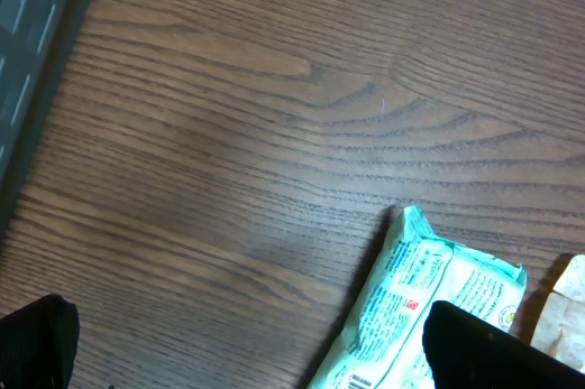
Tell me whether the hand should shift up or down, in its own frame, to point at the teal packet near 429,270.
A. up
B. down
B. down
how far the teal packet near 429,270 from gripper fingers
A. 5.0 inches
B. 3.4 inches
A. 5.0 inches
